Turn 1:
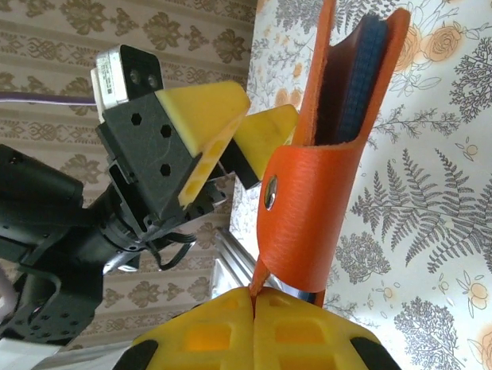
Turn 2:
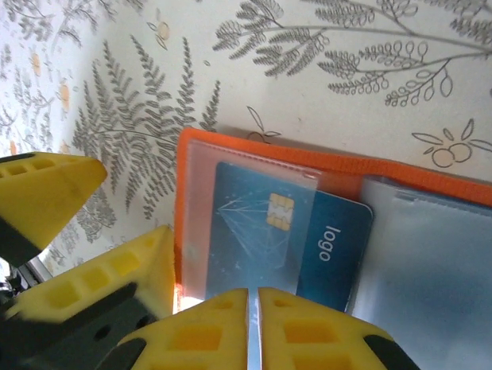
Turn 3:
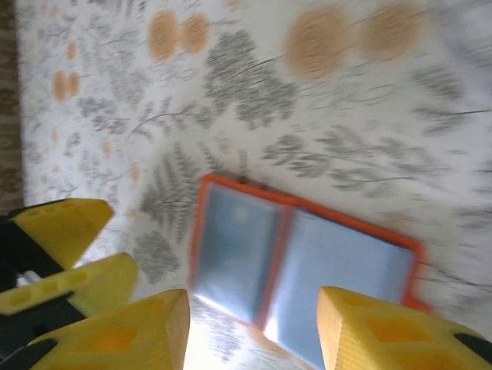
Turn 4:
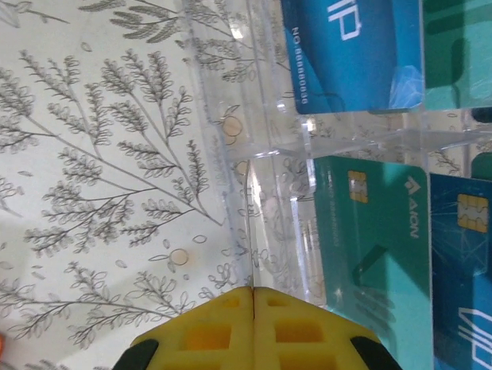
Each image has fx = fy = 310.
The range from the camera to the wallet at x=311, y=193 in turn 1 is 7.2 centimetres.
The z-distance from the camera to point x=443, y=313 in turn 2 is 8.3 centimetres.
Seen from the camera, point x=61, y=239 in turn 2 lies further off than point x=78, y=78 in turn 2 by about 7.8 centimetres.
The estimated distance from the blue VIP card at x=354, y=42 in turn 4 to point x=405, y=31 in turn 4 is 1.5 centimetres.
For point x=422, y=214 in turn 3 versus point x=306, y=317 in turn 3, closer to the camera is point x=422, y=214 in turn 3.
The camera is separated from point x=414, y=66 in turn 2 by 8.2 centimetres.
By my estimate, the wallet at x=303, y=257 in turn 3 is 19.1 centimetres from the camera.
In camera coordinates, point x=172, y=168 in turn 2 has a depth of 15.8 centimetres.
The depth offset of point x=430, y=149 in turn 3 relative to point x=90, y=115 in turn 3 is -20.7 centimetres.
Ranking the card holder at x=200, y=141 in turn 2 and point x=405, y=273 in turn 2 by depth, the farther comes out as the card holder at x=200, y=141 in turn 2.
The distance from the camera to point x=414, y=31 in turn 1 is 26.7 centimetres.
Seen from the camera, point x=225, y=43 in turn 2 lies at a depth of 12.2 centimetres.
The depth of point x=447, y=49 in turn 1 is 24.0 centimetres.
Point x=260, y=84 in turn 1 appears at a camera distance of 54.2 centimetres.
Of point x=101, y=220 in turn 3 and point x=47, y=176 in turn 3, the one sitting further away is point x=47, y=176 in turn 3.
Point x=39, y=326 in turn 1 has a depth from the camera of 25.0 centimetres.
